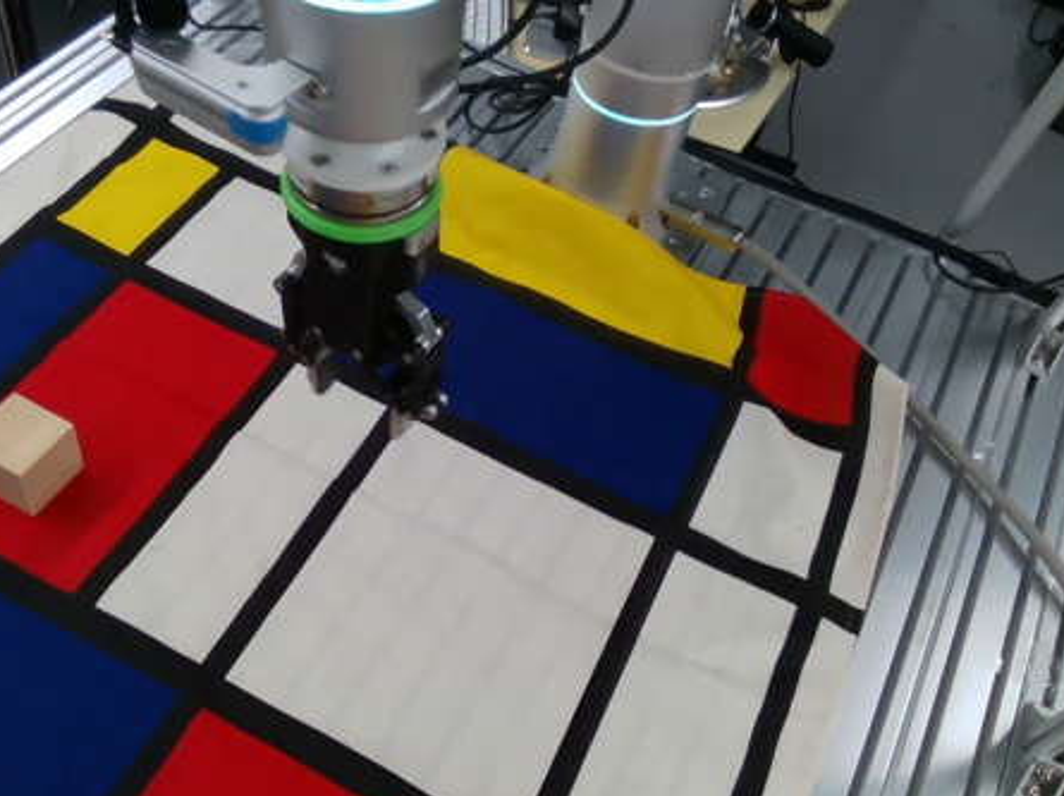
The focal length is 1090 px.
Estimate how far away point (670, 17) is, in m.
0.932
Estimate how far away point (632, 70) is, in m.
0.976
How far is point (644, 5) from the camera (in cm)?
93.3
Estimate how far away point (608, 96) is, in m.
1.008
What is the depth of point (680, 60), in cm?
96.5
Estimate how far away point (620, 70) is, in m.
0.982
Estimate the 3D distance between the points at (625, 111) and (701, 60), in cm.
8.0
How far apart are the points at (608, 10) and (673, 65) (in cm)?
7.5
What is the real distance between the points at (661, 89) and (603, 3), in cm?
9.2
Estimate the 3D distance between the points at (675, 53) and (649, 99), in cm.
5.0
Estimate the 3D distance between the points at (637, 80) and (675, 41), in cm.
4.9
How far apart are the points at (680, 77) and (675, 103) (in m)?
0.030
